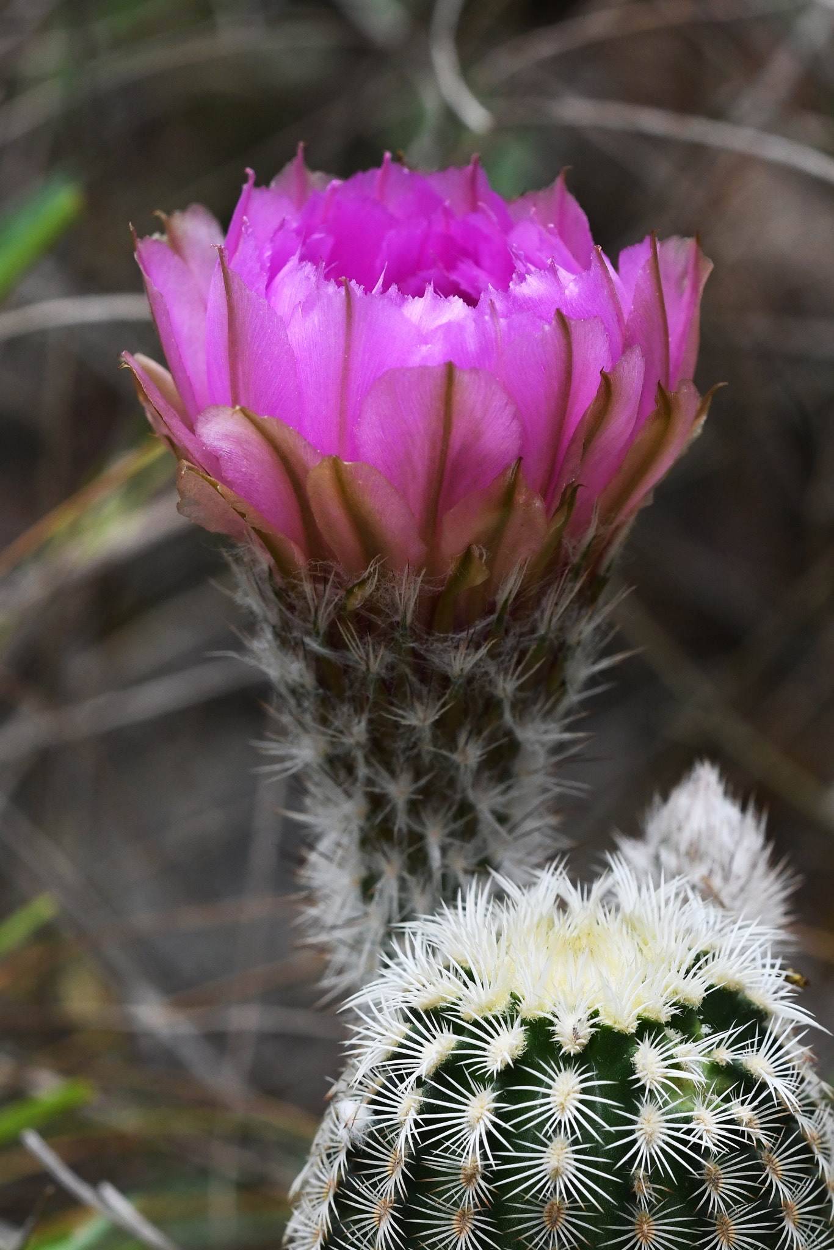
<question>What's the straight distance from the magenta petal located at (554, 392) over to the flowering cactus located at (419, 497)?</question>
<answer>1.5 cm</answer>
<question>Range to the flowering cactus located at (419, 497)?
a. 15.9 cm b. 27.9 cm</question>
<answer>a. 15.9 cm</answer>
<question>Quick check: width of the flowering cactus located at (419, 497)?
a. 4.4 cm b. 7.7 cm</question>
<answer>a. 4.4 cm</answer>
